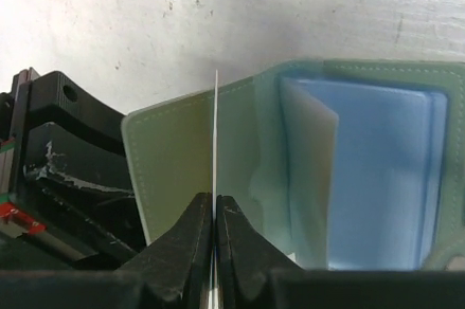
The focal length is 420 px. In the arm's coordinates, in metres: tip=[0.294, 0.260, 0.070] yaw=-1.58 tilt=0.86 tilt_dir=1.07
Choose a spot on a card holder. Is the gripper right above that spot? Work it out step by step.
Card holder: at (166, 135)
Spot straight below the gripper: (306, 149)
Error right in the picture ≈ -0.013 m
Error up in the picture ≈ 0.024 m
Picture right, in the arm's axes = (cos(yaw), sin(yaw)) = (cos(-1.58), sin(-1.58)) = (-0.009, -1.000)
Picture up, in the arm's axes = (-sin(yaw), cos(yaw)) = (1.000, -0.009)
Move = error right · picture right + error up · picture up = -0.013 · (-0.009, -1.000) + 0.024 · (1.000, -0.009) = (0.024, 0.013) m
New position = tip + move = (0.294, 0.260) + (0.024, 0.013) = (0.318, 0.273) m
Distance to move = √(0.024² + 0.013²) = 0.027 m
Lined up (within 0.02 m)? 0.027 ≥ 0.02, so no
